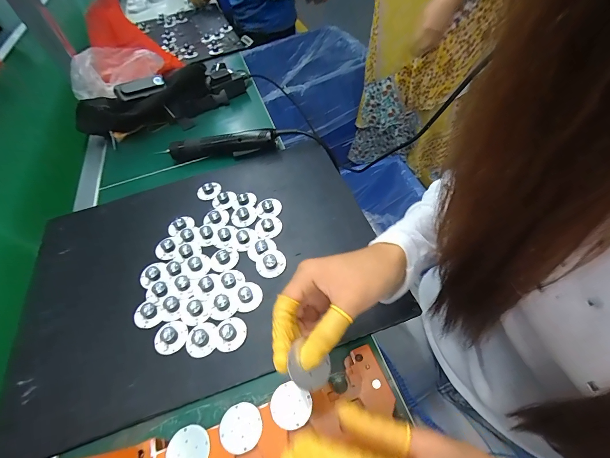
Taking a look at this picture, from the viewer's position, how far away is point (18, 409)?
346 mm

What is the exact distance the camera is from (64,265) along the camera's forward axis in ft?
1.535

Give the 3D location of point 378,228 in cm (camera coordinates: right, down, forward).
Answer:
(27.9, -0.1, 117.3)

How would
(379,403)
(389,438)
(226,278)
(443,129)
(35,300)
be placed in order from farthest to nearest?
(443,129) → (35,300) → (226,278) → (379,403) → (389,438)

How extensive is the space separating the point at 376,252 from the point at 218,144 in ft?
1.368

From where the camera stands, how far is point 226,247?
0.444 meters

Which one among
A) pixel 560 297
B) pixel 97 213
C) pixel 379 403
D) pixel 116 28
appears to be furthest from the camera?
pixel 116 28

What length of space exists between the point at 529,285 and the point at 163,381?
1.228 ft

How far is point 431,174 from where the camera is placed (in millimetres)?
1040

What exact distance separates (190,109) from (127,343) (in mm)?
483

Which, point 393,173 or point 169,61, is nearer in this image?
point 169,61

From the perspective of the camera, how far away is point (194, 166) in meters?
0.585

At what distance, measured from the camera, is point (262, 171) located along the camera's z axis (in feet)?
1.786

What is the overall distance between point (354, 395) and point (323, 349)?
0.091 metres

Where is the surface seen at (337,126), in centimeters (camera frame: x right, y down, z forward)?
(12.1, -37.8, 114.1)

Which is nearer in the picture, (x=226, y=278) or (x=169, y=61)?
(x=226, y=278)

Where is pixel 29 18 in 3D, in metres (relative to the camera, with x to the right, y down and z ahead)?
(-0.521, -0.397, 0.583)

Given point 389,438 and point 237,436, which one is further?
point 237,436

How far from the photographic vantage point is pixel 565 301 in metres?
0.236

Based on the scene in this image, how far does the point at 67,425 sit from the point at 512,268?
46.1 centimetres

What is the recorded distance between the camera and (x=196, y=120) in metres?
0.662

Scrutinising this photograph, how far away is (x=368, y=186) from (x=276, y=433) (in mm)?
977

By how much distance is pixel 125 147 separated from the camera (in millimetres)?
631
